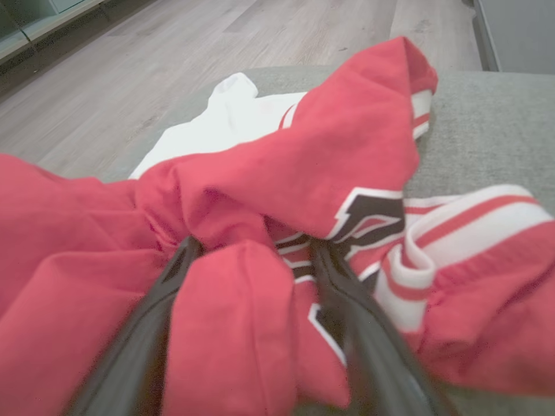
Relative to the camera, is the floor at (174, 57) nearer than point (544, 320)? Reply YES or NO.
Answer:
NO
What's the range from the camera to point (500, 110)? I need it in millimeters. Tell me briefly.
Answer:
From the lens, point (500, 110) is about 167 mm away.
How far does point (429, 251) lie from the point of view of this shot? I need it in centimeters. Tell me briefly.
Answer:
Seen from the camera, point (429, 251) lies at a depth of 8.4 cm.
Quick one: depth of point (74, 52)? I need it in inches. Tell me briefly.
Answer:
Seen from the camera, point (74, 52) lies at a depth of 52.7 in.
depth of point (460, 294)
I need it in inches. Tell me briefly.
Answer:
The camera sees point (460, 294) at a depth of 3.0 in.
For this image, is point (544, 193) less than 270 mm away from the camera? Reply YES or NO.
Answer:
YES
